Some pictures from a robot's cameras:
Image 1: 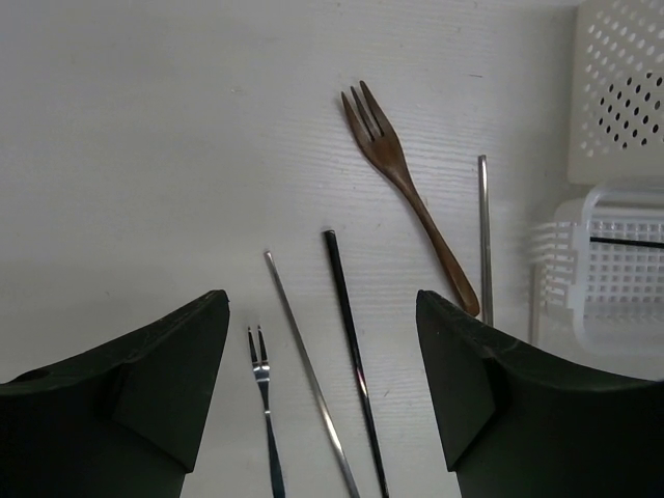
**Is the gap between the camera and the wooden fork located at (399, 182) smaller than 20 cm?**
no

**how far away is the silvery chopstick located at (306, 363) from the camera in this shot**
roughly 25.5 cm

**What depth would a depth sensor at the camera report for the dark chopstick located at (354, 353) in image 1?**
roughly 25.8 cm

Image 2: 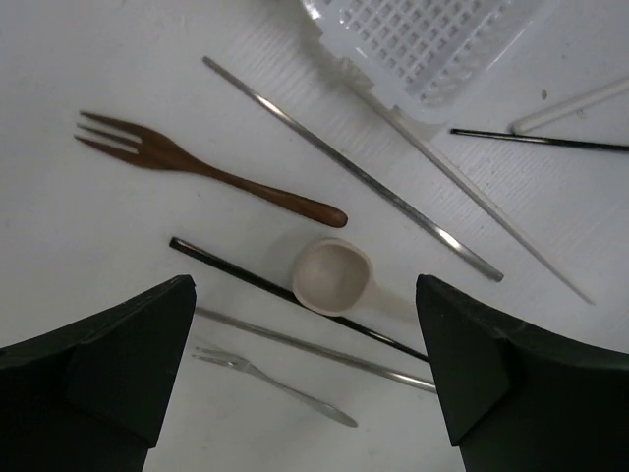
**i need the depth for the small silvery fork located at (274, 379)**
roughly 26.6 cm

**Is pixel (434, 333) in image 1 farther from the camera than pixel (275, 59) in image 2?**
no

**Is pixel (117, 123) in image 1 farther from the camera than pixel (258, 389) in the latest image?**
no

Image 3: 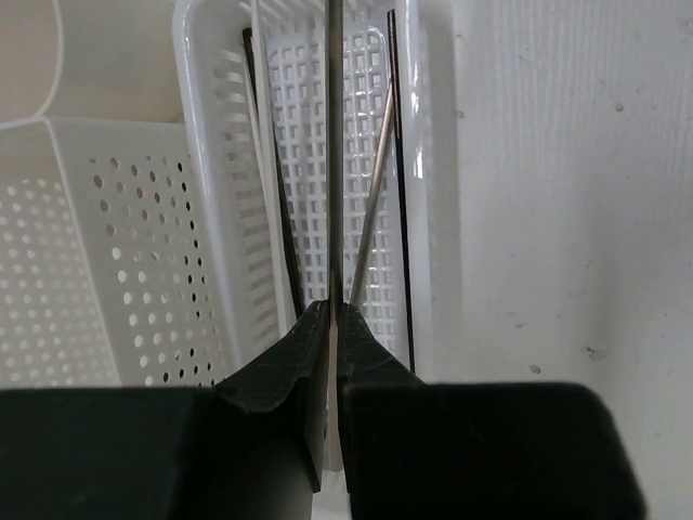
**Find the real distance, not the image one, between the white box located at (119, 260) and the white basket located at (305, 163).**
roughly 9.9 cm

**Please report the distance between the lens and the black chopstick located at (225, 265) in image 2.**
roughly 24.5 cm

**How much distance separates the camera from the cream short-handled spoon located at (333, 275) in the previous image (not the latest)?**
roughly 24.7 cm

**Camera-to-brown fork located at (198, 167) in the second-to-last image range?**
roughly 23.1 cm

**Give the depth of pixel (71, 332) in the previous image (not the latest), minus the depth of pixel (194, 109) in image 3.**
-10.0 cm

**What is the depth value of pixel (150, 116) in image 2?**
roughly 22.6 cm

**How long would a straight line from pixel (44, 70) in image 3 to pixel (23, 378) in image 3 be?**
roughly 16.6 cm

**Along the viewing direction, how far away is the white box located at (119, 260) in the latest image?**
roughly 16.1 cm

